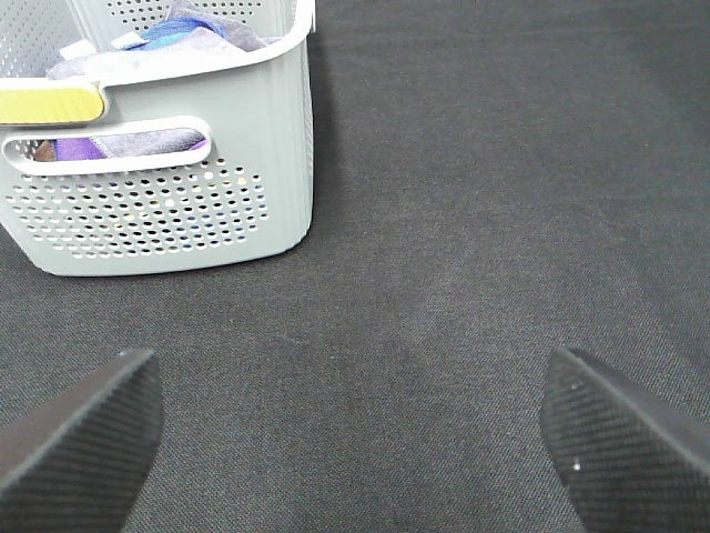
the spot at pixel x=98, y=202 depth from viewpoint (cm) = 36
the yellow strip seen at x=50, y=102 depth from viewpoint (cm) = 29
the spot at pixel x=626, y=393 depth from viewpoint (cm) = 9
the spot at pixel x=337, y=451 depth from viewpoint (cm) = 34
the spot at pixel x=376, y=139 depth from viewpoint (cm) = 53
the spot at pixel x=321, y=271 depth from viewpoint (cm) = 43
